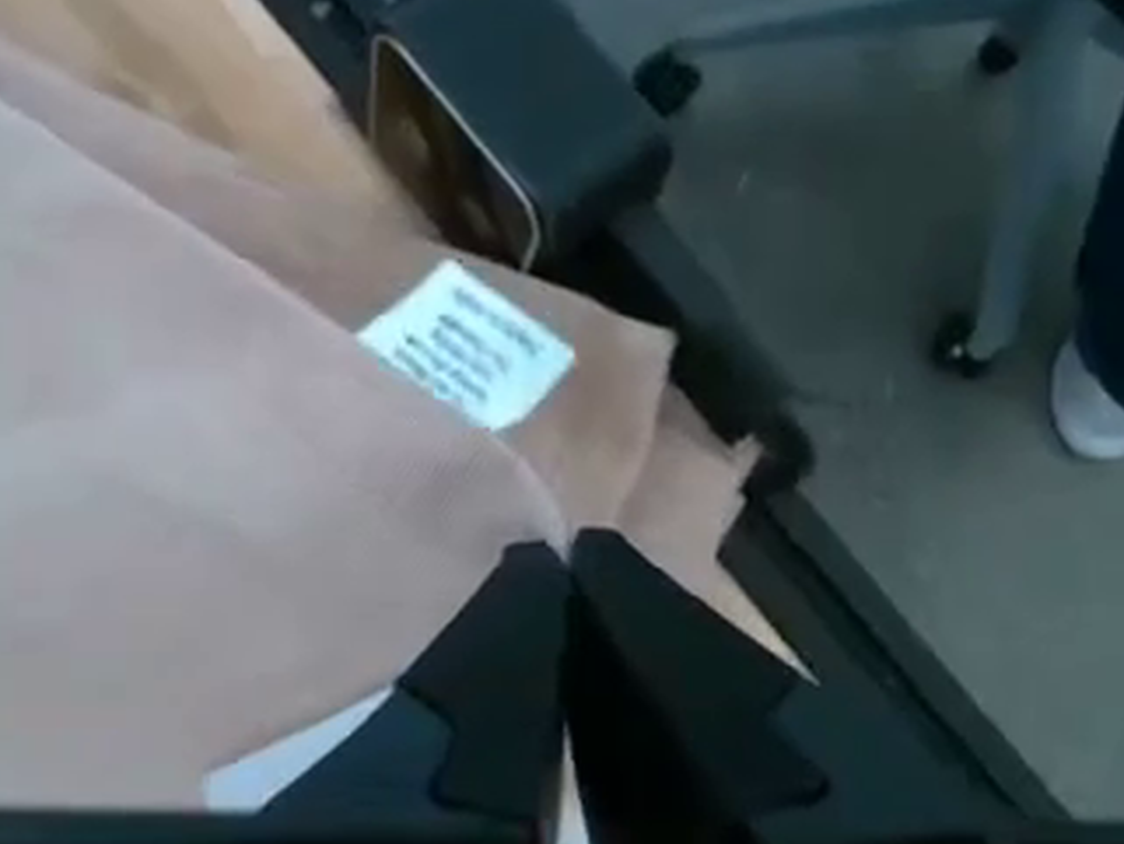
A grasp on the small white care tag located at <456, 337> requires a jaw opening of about twenty-one millimetres.
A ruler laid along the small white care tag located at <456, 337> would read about thirty-one millimetres.
